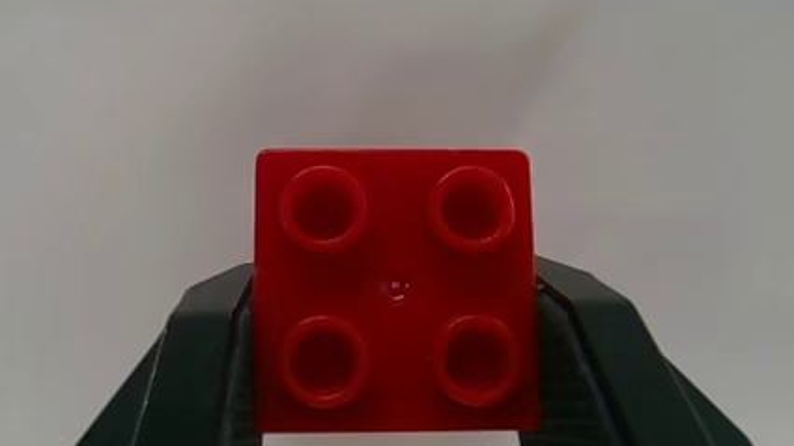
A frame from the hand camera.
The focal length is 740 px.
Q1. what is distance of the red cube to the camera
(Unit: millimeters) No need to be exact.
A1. 81 mm

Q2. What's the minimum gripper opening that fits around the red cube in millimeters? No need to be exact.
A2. 31 mm

